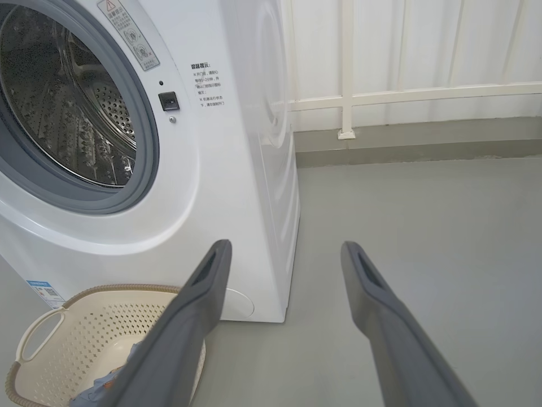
Question: the point at (375, 295) further than 40 mm from cam
(yes/no)
Answer: yes

Question: Compute the depth of the point at (366, 126) in camera coordinates. I need it in millimetres. Tell me briefly.
Answer: 1207 mm or so.

Question: Estimate depth: the point at (5, 19). I need it in millimetres. Tell me briefly.
Answer: Depth: 381 mm.

Question: If I'm looking through this camera, how far away is the point at (214, 87), in millimetres? Tell me briefly.
Answer: Estimated at 318 mm.

Question: Find the distance between the point at (444, 260) and the point at (357, 351). I need it in millimetres. Tell me briefly.
Answer: Roughly 323 mm.

Question: Would you say the point at (444, 260) is behind the point at (31, 225), depth-wise, from the camera's view? (yes/no)
Answer: yes

Question: Estimate the camera's range to the point at (357, 351). I need it in millimetres. Tell me briefly.
Answer: Roughly 507 mm from the viewpoint.

